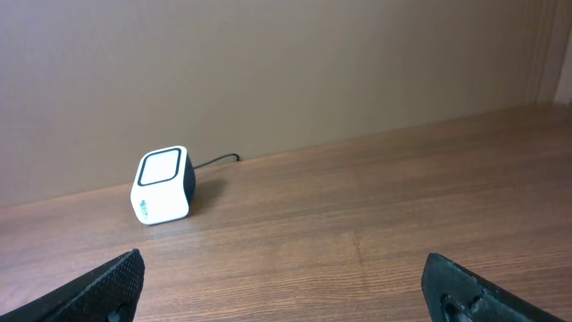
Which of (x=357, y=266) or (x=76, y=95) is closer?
(x=357, y=266)

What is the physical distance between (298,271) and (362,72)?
396 mm

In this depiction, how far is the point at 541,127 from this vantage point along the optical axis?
0.494 meters

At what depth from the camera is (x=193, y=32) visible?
1.712ft

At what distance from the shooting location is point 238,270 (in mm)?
349

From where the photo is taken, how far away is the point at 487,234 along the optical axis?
31.7 centimetres

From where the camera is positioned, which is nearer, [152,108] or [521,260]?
[521,260]

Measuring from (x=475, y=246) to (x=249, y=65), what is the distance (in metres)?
0.451

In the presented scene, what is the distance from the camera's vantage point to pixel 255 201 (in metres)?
0.476

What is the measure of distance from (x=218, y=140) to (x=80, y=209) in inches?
12.35

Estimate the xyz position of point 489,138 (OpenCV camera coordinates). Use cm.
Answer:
(35.8, -3.8, 50.0)

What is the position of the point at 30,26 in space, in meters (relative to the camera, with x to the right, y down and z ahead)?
(-0.453, -0.239, 0.516)

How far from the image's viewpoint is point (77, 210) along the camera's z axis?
58.9 centimetres

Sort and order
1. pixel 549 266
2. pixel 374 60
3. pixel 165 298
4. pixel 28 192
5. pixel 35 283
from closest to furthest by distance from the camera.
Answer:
pixel 549 266 < pixel 165 298 < pixel 35 283 < pixel 374 60 < pixel 28 192

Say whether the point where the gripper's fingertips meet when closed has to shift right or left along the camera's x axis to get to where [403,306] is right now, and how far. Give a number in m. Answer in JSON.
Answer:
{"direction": "right", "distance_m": 0.110}

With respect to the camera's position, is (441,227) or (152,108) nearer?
(441,227)

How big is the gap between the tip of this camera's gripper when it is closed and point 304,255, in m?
0.266

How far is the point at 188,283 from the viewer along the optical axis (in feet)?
1.132

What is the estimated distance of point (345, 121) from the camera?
599mm

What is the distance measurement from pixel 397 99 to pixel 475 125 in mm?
154

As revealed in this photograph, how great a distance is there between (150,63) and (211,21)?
0.144 m

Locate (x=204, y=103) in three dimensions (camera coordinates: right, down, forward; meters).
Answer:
(-0.159, -0.113, 0.581)

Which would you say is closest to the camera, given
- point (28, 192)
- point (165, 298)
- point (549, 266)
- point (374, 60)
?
point (549, 266)

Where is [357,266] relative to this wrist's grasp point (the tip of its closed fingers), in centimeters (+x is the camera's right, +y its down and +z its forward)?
(8.1, 8.2, 22.1)

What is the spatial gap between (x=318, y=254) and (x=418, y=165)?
0.244 metres

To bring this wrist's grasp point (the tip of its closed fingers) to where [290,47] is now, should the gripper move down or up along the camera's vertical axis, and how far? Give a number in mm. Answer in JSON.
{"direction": "up", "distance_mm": 241}

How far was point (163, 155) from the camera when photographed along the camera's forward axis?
0.520 m
